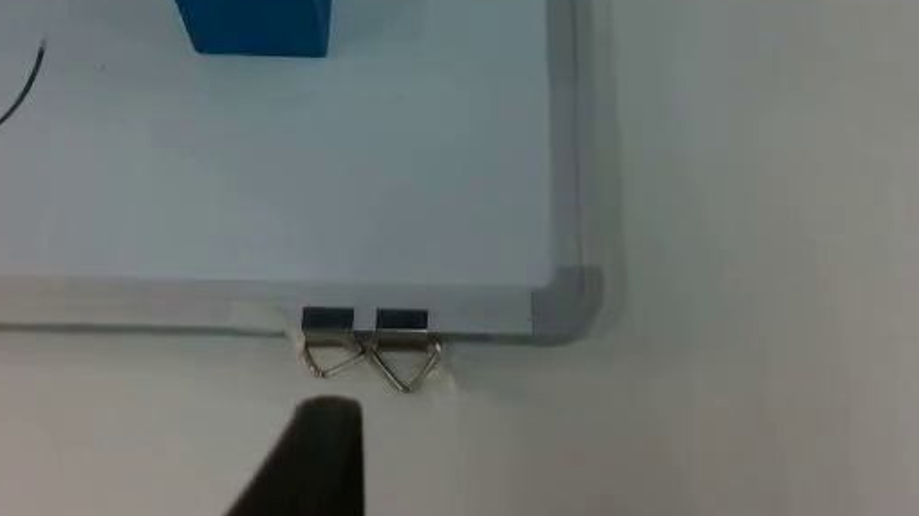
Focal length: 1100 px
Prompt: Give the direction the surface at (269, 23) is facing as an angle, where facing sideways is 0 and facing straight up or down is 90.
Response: approx. 0 degrees

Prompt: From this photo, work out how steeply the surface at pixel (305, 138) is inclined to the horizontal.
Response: approx. 1 degree

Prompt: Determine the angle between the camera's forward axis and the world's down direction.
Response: approx. 19 degrees

